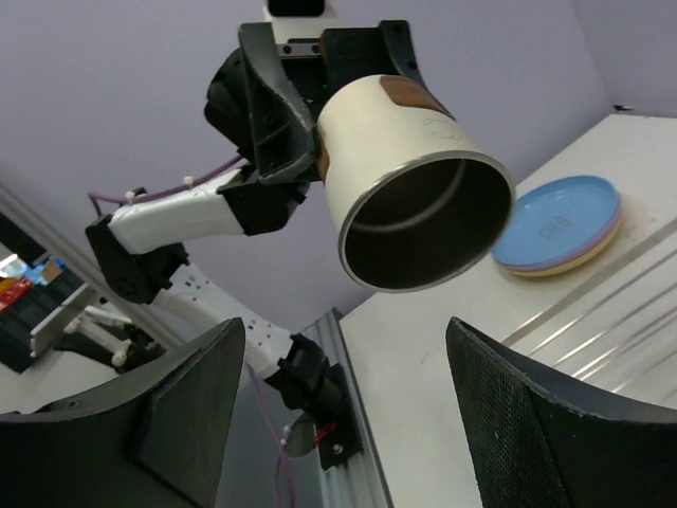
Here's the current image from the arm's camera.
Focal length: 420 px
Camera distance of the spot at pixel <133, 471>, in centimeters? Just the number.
6.7
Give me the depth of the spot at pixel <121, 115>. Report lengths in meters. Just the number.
0.707
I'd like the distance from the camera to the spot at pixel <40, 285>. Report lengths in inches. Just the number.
97.5
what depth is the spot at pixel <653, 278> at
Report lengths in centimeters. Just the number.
50.3
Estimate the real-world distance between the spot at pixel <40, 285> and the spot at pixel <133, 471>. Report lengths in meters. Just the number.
3.017
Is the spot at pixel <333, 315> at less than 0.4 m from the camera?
no
